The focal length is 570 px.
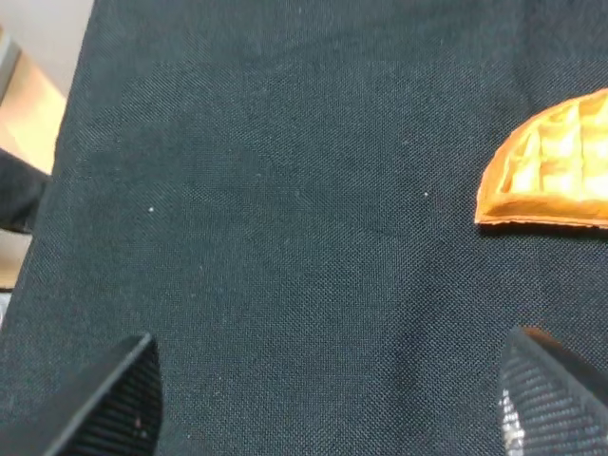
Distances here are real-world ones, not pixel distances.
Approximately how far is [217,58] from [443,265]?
0.212 metres

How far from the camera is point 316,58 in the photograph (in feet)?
1.321

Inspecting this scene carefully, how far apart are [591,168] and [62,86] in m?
1.119

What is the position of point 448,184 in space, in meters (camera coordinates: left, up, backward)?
(-0.088, 0.029, -0.364)

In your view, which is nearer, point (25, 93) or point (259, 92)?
point (259, 92)

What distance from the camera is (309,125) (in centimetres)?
38.5

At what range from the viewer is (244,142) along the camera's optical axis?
38.3 centimetres

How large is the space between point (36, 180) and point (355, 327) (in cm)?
80.5

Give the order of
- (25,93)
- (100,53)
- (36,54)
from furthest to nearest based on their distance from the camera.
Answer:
(25,93) → (36,54) → (100,53)

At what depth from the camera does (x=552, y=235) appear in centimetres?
34.9

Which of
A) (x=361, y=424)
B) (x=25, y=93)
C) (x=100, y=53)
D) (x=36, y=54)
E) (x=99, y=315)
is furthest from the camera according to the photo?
(x=25, y=93)

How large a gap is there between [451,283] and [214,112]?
0.631 feet

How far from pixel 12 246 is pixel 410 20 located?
1.021m

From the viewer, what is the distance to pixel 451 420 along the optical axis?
31.9cm

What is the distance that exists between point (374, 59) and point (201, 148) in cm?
13.4

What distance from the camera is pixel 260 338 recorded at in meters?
0.340

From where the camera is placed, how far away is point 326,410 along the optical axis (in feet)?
1.065

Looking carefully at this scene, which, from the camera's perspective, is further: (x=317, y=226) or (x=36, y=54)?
(x=36, y=54)

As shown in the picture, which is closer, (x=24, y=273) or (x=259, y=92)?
(x=24, y=273)

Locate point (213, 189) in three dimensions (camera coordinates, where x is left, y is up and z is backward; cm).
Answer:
(6.2, 2.7, -37.3)

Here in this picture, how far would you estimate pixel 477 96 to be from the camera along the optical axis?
1.260 ft

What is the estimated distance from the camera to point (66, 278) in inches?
14.14

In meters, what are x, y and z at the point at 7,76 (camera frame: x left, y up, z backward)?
(0.714, 0.366, -1.374)
